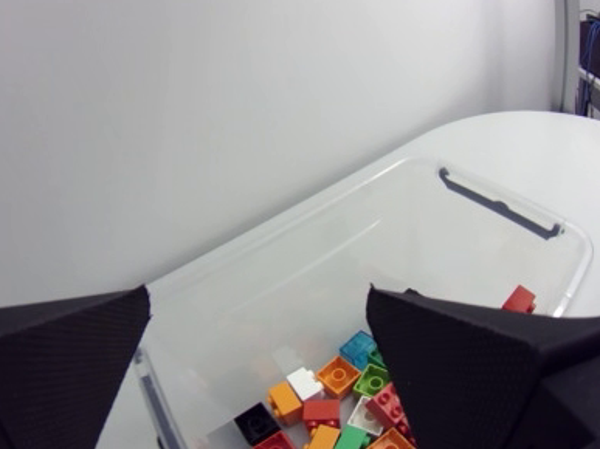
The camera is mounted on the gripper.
1. From this vantage point, how far off is the single red brick @ (520, 299)?
235 millimeters.
2. How much distance separates the camera from the container @ (241, 287)?
246 millimeters.
3. I'm trying to tell which is farther from the camera, pixel (366, 37) or pixel (464, 273).
Pixel (366, 37).
